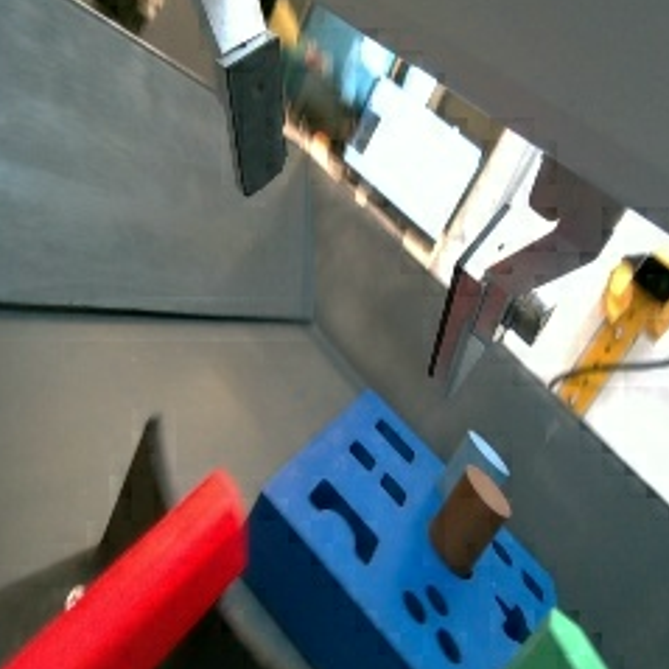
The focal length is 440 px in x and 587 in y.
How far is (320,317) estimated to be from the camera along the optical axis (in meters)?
0.652

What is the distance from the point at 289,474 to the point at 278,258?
33.8 centimetres

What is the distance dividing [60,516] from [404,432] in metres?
0.311

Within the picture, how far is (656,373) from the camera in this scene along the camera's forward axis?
527 millimetres

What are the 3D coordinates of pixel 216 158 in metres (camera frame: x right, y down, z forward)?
(-0.138, -0.155, 0.508)

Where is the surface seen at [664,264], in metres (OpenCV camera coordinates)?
(0.375, -0.060, 0.501)

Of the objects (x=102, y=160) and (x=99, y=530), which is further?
(x=102, y=160)

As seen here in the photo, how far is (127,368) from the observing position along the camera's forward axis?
0.344 m

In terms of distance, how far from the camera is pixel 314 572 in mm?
258

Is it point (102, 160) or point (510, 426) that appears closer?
point (102, 160)

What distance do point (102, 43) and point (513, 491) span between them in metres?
0.566

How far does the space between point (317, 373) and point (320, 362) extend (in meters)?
0.028

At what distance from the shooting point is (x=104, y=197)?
378 millimetres

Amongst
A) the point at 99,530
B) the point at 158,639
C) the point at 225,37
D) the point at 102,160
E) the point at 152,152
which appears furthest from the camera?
the point at 152,152

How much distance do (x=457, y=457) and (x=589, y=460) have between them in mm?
214

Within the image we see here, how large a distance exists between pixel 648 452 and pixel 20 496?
0.617m

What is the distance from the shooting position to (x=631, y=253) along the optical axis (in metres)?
0.537

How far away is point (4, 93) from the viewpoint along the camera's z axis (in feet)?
1.041

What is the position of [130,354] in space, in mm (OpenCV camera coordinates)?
(-170, 12, 357)

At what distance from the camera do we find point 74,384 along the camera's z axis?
29.9cm

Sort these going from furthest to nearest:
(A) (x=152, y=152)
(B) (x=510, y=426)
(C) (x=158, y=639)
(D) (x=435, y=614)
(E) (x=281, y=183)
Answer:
(E) (x=281, y=183)
(B) (x=510, y=426)
(A) (x=152, y=152)
(D) (x=435, y=614)
(C) (x=158, y=639)

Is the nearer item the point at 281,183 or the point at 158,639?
the point at 158,639

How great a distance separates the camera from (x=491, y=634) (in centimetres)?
30.5
